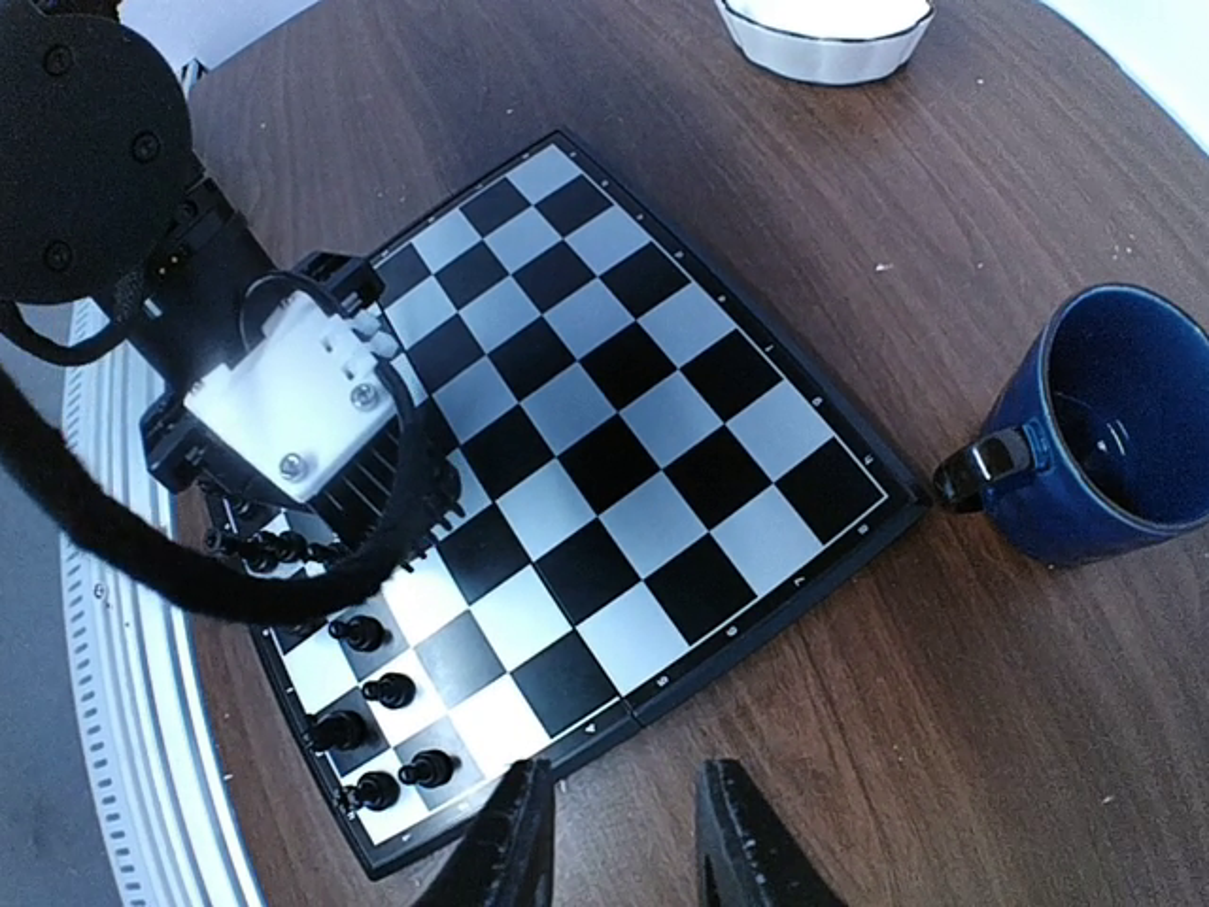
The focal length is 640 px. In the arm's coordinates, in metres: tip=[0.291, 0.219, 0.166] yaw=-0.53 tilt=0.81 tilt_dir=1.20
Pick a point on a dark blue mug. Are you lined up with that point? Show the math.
Dark blue mug: at (1081, 397)
Spot straight below the gripper: (693, 733)
Error right in the image ≈ 0.178 m
Error up in the image ≈ 0.117 m
Image right, in the arm's axes = (cos(yaw), sin(yaw)) = (cos(-0.53), sin(-0.53)) = (0.863, -0.506)
Image up, in the arm's axes = (-sin(yaw), cos(yaw)) = (0.506, 0.863)
Move = error right * image right + error up * image up = 0.178 * (0.863, -0.506) + 0.117 * (0.506, 0.863) = (0.213, 0.011) m
Goal = tip + move = (0.291, 0.219) + (0.213, 0.011) = (0.504, 0.230) m
Distance to move = sqrt(0.213^2 + 0.011^2) = 0.213 m
Lined up (within 0.02 m)? 0.213 >= 0.02, so no
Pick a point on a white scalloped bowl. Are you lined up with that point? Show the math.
White scalloped bowl: at (803, 57)
Spot straight below the gripper: (693, 733)
Error right in the image ≈ 0.091 m
Error up in the image ≈ 0.339 m
Image right, in the arm's axes = (cos(yaw), sin(yaw)) = (cos(-0.53), sin(-0.53)) = (0.863, -0.506)
Image up, in the arm's axes = (-sin(yaw), cos(yaw)) = (0.506, 0.863)
Move = error right * image right + error up * image up = 0.091 * (0.863, -0.506) + 0.339 * (0.506, 0.863) = (0.250, 0.247) m
Goal = tip + move = (0.291, 0.219) + (0.250, 0.247) = (0.541, 0.466) m
Distance to move = sqrt(0.250^2 + 0.247^2) = 0.351 m
Lined up (within 0.02 m)? 0.351 >= 0.02, so no
